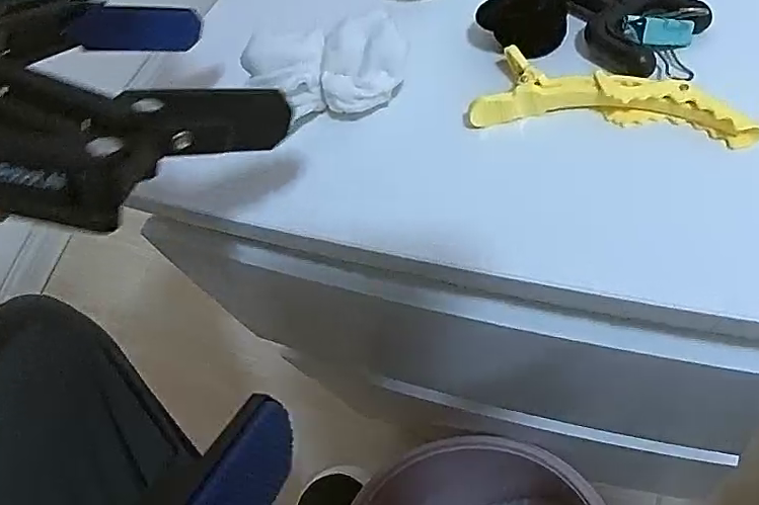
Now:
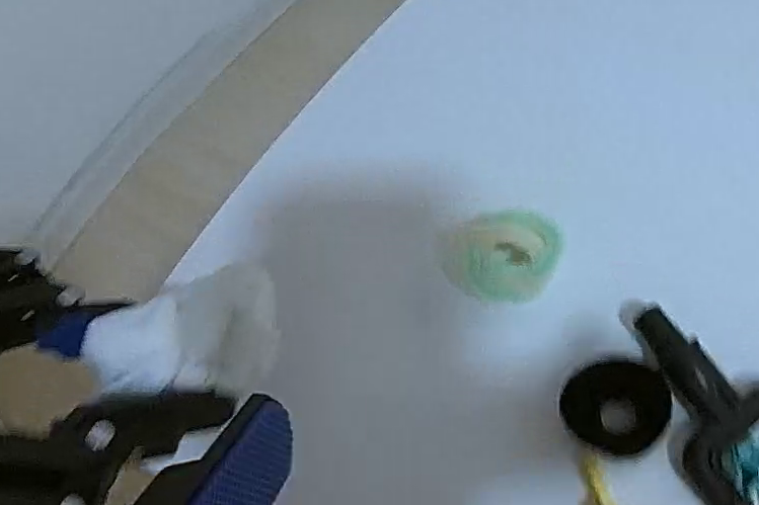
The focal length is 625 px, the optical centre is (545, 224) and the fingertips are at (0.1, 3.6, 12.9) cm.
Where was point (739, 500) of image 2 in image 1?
[641, 54]
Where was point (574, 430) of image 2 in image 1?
[489, 30]
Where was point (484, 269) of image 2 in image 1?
out of view
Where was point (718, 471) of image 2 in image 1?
[618, 36]
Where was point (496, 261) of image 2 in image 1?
out of view
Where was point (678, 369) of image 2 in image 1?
out of view
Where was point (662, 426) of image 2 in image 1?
[565, 31]
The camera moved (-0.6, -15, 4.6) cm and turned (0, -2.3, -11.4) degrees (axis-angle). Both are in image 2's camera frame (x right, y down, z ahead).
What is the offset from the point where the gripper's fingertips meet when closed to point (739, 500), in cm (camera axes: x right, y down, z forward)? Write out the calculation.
In image 1: (641, 54)
Lens distortion: too large to triangulate
Depth ≈ 18.5 cm
Right of the camera ≈ 6.4 cm
Down from the camera ≈ 9.1 cm
From the fingertips = (right, down, depth) - fingertips = (6.4, 9.1, 18.5) - (0.1, 3.6, 12.9) = (6.3, 5.5, 5.6) cm
Between the fingers? no
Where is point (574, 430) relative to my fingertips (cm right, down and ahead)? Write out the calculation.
In image 1: (489, 30)
Lens distortion: small
With the camera's turn undone = (489, 30) rotated by (0, 2.3, 11.4) degrees = (553, 26)
Disparity in y = 26 - 430 = -404 px
Pixels from centre = 26 - 224 = -198 px
Depth = (focal length * move down - pixels from centre * move ahead) / disparity = (625 * (-15) - (-198) * 4.6) / (-404) = (-9375 - (-910.8)) / (-404) = -8464.2 / (-404) = 21.0 cm
Right of the camera ≈ 1.0 cm
Down from the camera ≈ 7.2 cm
From the fingertips = (right, down, depth) - fingertips = (1.0, 7.2, 21.0) - (0.1, 3.6, 12.9) = (0.9, 3.6, 8.1) cm
Between the fingers? no
